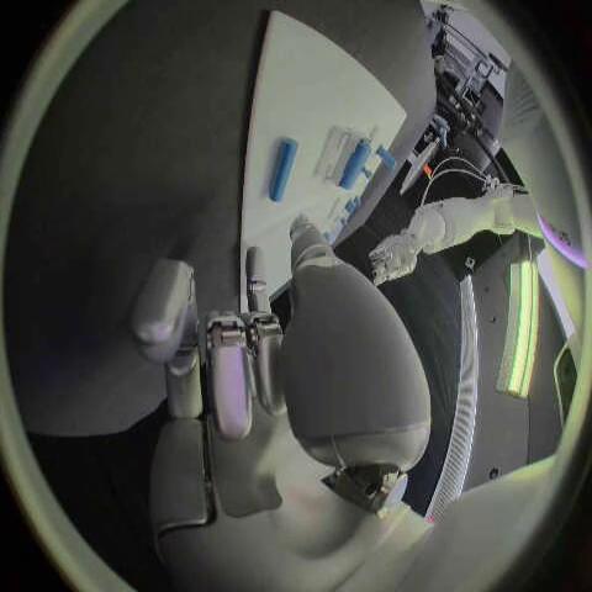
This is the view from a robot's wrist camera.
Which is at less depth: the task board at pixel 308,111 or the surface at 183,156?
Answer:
The surface at 183,156.
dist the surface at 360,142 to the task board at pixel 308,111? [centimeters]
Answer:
9.6cm.
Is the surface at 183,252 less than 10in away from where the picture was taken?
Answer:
Yes.
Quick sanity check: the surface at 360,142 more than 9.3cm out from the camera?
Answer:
Yes.
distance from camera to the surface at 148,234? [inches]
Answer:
3.7in.
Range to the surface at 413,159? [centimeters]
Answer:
105.2cm.
